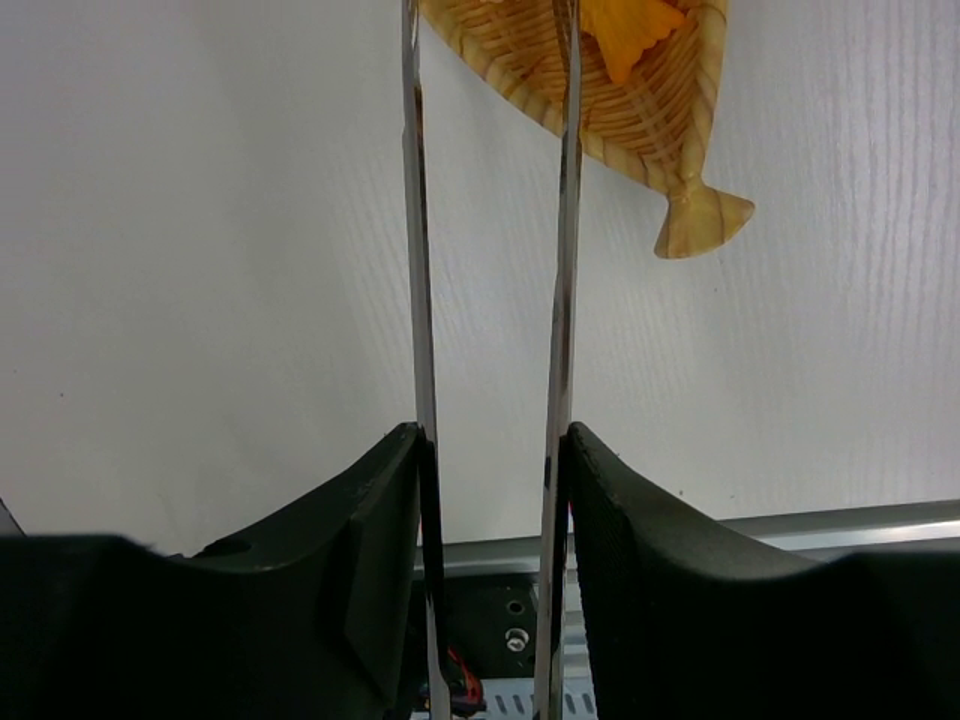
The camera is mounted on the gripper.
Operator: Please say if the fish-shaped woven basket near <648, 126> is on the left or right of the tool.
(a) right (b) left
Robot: (a)
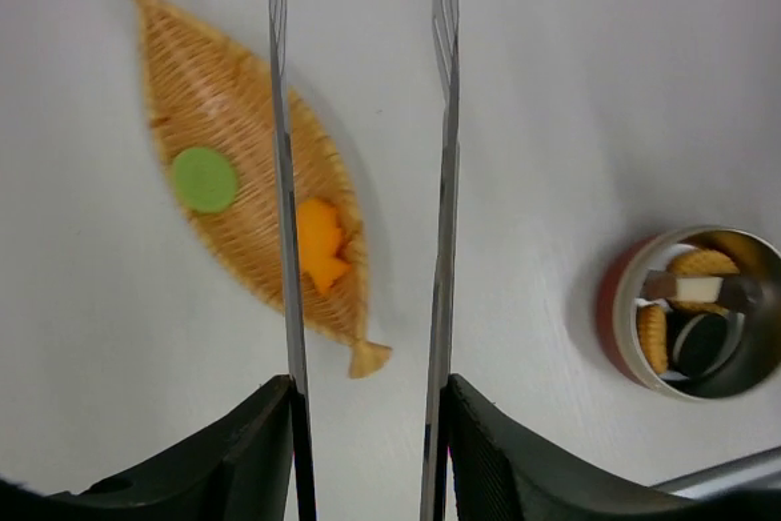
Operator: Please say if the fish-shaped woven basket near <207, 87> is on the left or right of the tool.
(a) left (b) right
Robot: (a)
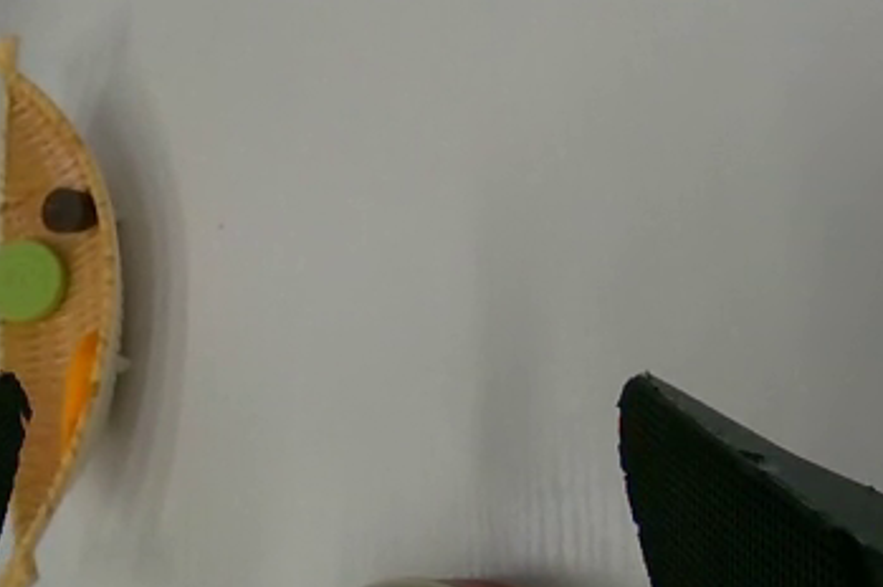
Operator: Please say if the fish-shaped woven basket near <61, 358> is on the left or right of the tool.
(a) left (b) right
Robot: (a)
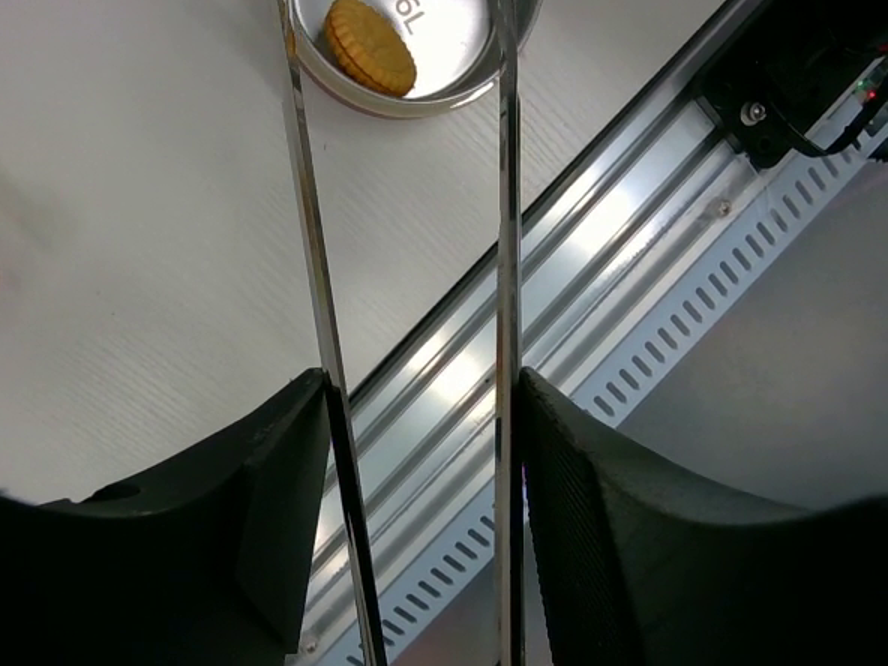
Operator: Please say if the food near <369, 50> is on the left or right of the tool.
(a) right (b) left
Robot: (b)
